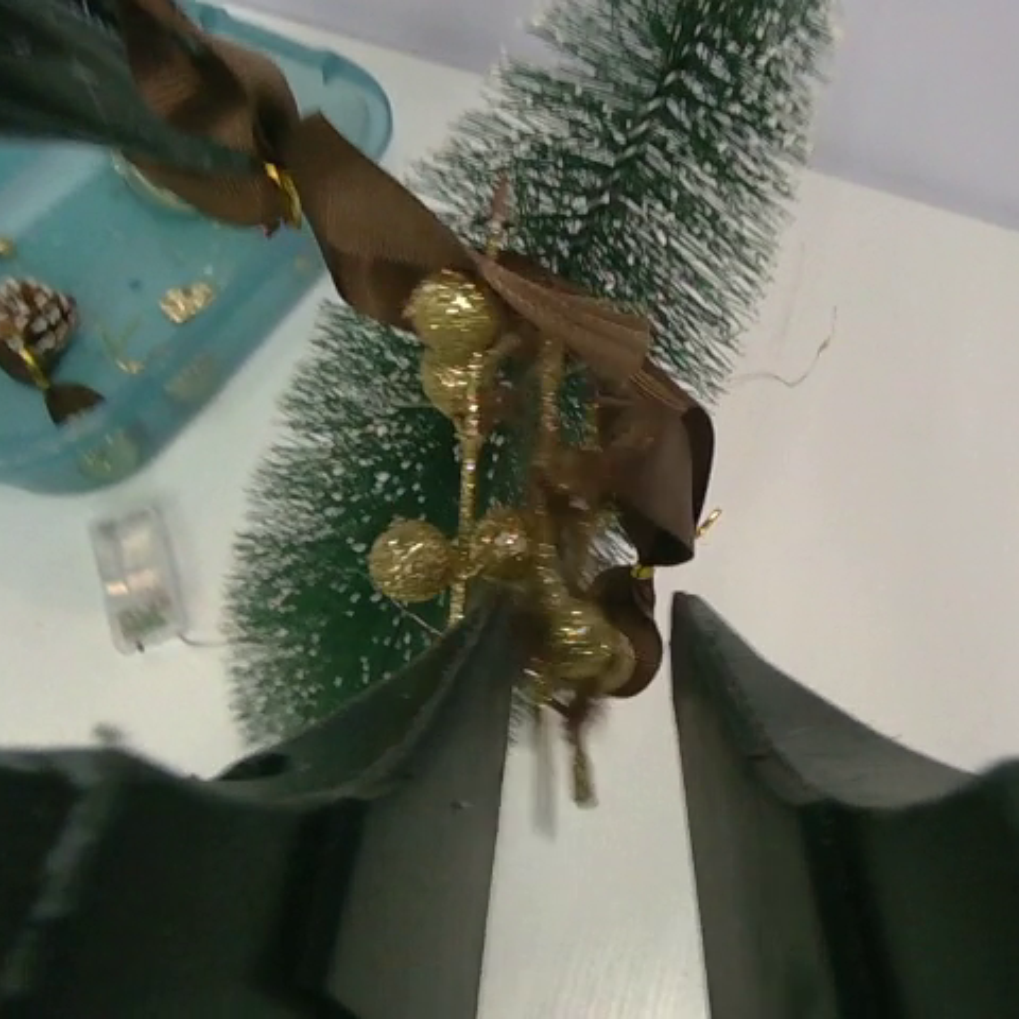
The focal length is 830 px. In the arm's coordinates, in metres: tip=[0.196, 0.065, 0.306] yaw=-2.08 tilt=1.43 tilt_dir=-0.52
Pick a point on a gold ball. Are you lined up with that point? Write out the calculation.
Gold ball: pixel (455, 317)
Spot straight below the gripper: (588, 608)
Offset right in the picture: about -0.025 m
Offset up in the picture: about 0.033 m
Picture right, in the arm's axes = (cos(yaw), sin(yaw)) = (cos(-2.08), sin(-2.08)) = (-0.487, -0.873)
Picture up, in the arm's axes = (-sin(yaw), cos(yaw)) = (0.873, -0.487)
Move = offset right * picture right + offset up * picture up = -0.025 * (-0.487, -0.873) + 0.033 * (0.873, -0.487) = (0.041, 0.006) m
Target = tip + move = (0.196, 0.065) + (0.041, 0.006) = (0.237, 0.071) m
Length of the move = sqrt(0.041^2 + 0.006^2) = 0.041 m
Lined up (within 0.02 m)? 0.041 >= 0.02, so no
